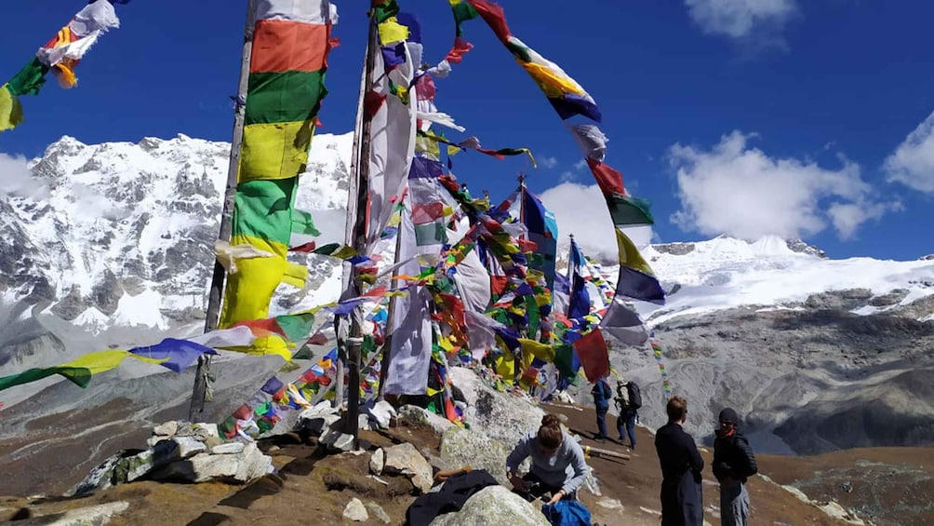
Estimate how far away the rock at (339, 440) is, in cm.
713.7
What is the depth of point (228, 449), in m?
5.928
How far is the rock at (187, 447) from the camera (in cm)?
566.0
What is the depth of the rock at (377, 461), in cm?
694.1
